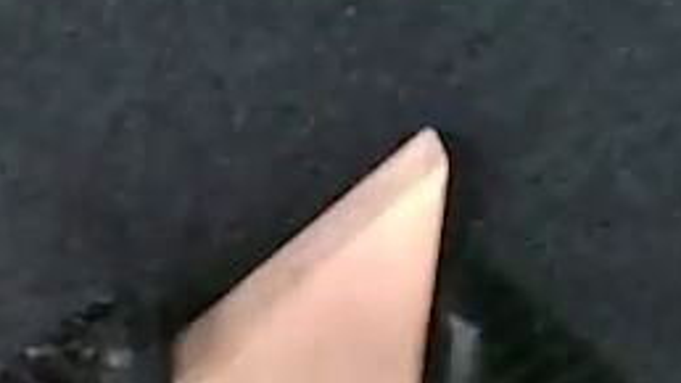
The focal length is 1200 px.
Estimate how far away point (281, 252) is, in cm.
12.6
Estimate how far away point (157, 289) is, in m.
0.128
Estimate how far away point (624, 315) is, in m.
0.130
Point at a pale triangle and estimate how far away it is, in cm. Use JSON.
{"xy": [328, 381], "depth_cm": 12.4}
